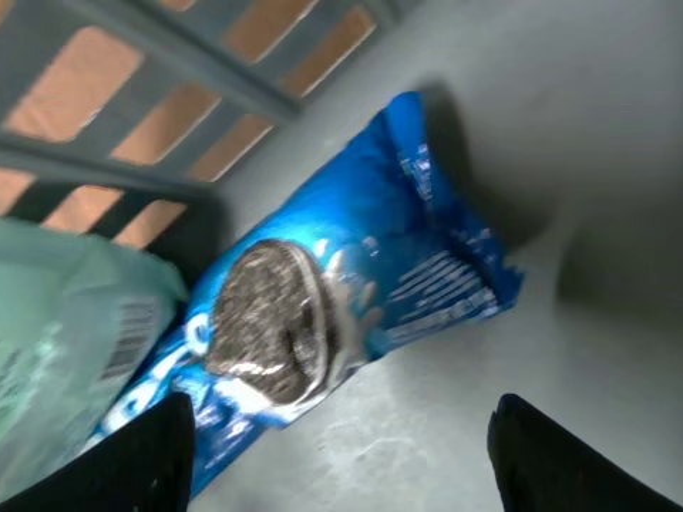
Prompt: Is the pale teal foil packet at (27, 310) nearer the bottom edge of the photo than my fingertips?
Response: No.

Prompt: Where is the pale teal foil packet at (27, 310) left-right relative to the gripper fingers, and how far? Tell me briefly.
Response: Around 67 mm left.

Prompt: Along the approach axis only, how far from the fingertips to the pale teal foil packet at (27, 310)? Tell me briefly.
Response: 14 mm ahead.

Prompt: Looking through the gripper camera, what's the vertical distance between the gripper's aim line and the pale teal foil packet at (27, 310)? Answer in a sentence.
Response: Offset is 18 mm up.

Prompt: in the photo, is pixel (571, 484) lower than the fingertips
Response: Yes.

